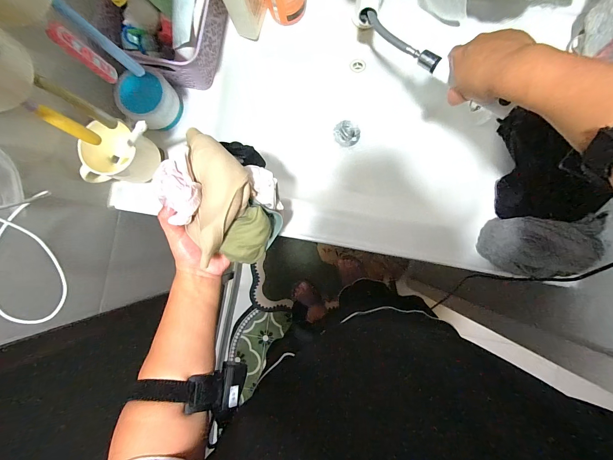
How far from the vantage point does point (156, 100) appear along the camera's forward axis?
0.48 metres

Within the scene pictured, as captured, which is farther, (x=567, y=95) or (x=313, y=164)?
(x=313, y=164)

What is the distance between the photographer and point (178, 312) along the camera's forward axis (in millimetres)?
336

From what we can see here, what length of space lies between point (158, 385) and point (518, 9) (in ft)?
2.58

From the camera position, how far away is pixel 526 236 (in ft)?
1.39

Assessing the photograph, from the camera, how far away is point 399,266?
127.7cm

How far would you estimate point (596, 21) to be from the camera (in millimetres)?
424

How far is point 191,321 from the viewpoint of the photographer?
1.087 feet

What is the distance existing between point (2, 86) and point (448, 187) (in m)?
0.62

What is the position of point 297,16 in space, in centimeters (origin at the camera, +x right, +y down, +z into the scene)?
(-1.6, -39.2, 52.0)

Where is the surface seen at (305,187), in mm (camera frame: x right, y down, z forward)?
(-1, -94, 624)

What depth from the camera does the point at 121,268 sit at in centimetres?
58.1

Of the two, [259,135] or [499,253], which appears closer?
[499,253]

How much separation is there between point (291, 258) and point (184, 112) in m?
0.87

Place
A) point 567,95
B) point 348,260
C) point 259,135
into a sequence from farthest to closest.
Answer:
point 348,260, point 259,135, point 567,95

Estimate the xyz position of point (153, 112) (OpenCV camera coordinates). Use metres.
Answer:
(-0.262, -0.201, 0.484)

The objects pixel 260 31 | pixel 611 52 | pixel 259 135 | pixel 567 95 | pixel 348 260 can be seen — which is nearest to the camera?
pixel 567 95

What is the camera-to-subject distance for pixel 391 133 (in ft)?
2.08

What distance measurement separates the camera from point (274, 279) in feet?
4.39

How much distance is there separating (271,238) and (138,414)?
0.24m

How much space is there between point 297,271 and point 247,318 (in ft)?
1.06

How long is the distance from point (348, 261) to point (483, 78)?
40.46 inches

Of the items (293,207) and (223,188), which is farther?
(293,207)
